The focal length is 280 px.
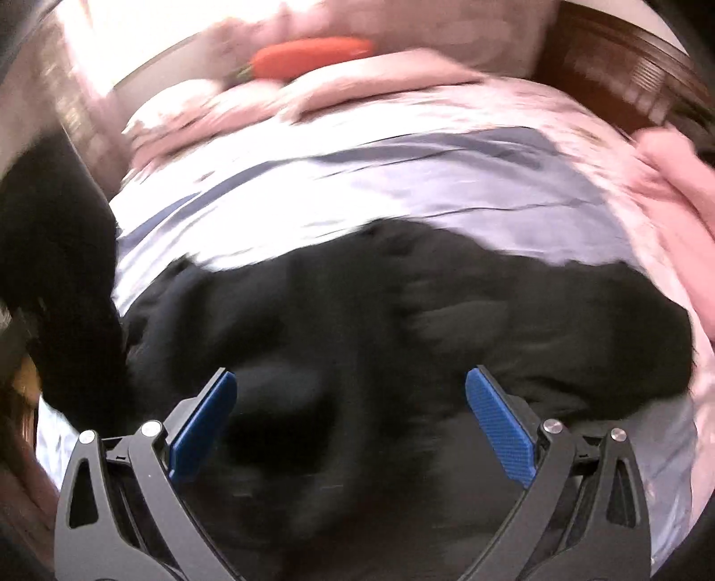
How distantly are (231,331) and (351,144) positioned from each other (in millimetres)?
469

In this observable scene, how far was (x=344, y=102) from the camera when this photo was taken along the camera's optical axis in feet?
2.295

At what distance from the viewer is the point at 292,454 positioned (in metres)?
0.200

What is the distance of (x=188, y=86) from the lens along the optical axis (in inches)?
26.24

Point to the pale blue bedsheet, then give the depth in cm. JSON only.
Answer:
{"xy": [402, 187], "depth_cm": 43.3}

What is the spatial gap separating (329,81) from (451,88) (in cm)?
40.0

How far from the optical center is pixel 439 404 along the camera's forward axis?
205 millimetres

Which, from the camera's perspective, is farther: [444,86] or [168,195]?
[444,86]

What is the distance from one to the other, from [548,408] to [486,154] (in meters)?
0.470

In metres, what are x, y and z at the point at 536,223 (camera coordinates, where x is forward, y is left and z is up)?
(0.352, -0.285, 0.106)

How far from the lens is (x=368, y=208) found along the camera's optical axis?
0.420 m

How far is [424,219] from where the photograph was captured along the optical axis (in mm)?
385

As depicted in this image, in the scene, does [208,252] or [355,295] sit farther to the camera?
[208,252]

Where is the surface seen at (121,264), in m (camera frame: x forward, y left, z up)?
(0.441, 0.512, 0.059)

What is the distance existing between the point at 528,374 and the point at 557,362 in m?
0.031

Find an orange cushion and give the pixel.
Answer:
[313,53]

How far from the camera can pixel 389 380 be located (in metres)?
0.220

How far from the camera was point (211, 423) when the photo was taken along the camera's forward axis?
85 mm

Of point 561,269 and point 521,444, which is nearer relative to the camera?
point 521,444

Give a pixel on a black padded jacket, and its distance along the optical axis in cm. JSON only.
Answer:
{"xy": [357, 322], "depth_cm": 24.7}
